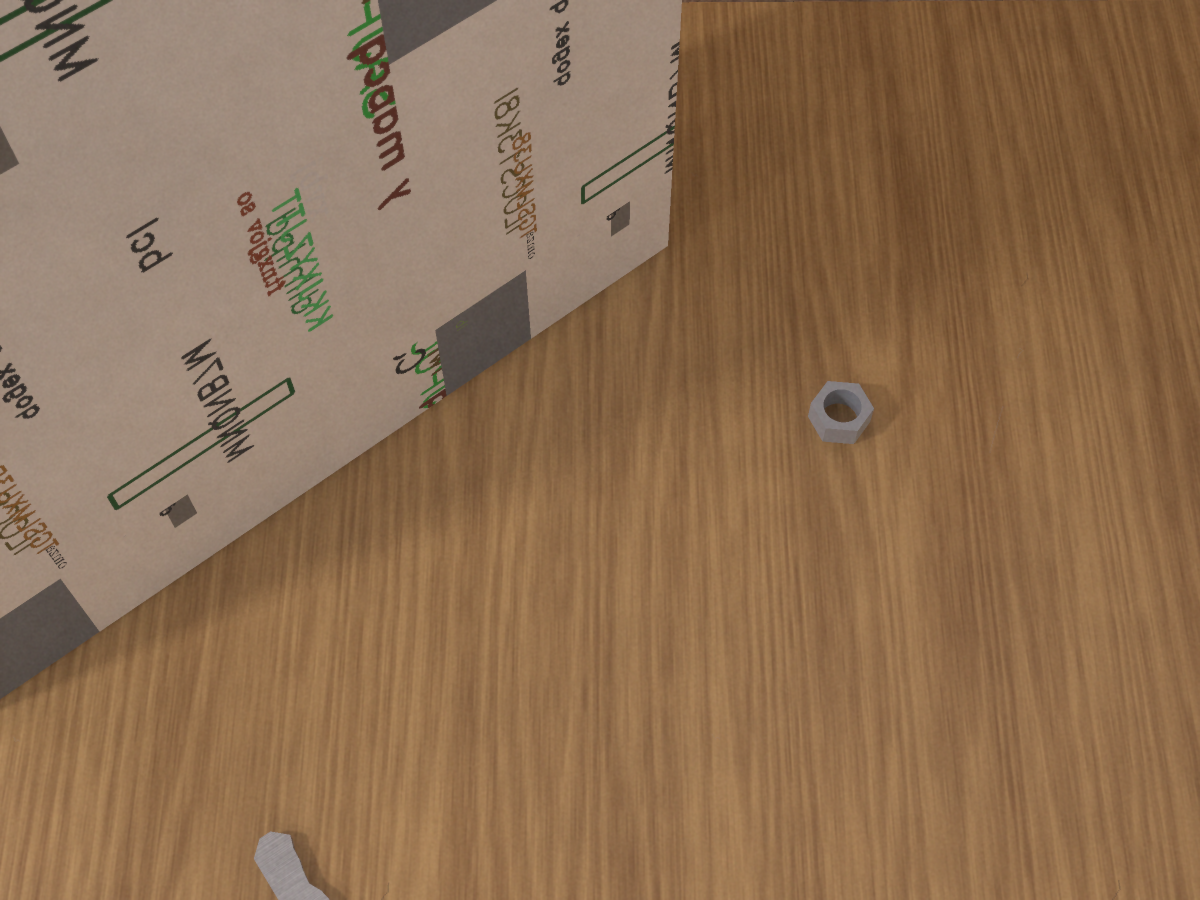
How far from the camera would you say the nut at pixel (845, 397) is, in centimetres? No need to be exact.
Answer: ~39 cm
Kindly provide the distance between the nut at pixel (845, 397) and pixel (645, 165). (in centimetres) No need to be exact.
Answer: ~7 cm
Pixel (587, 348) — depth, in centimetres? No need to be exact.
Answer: ~40 cm
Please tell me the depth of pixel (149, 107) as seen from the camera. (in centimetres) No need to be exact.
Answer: ~26 cm
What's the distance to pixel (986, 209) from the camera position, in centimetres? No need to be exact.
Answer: ~42 cm
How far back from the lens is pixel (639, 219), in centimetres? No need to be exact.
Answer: ~39 cm
